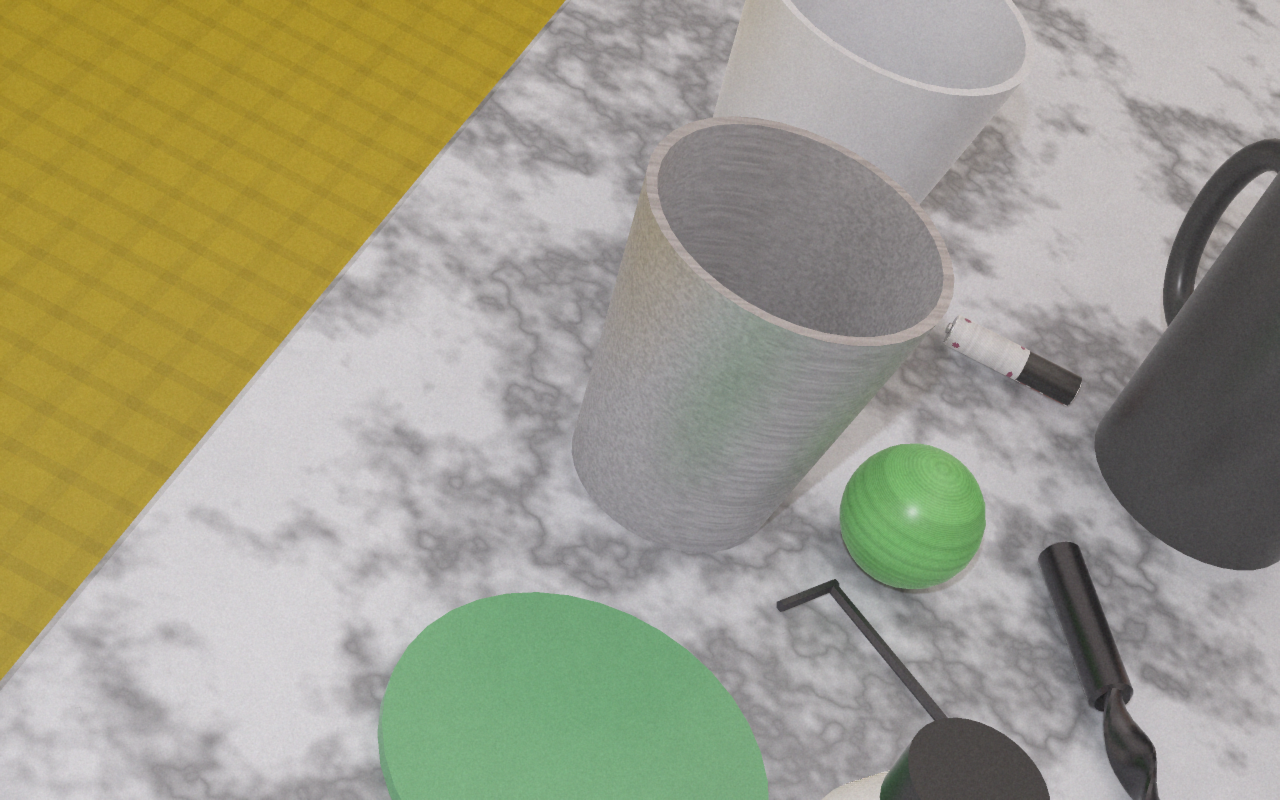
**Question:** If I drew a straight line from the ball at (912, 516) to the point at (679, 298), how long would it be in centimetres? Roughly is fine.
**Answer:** ~10 cm

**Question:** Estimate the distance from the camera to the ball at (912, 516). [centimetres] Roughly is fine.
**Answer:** About 57 cm.

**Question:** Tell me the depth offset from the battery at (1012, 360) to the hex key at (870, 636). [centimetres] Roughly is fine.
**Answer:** -10 cm.

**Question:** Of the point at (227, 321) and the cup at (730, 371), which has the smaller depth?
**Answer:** the cup at (730, 371)

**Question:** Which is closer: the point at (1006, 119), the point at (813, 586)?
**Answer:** It looks like the point at (813, 586) is nearer.

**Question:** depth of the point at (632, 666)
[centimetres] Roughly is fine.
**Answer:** Approximately 54 cm.

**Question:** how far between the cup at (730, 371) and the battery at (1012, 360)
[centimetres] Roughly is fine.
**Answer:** roughly 18 cm

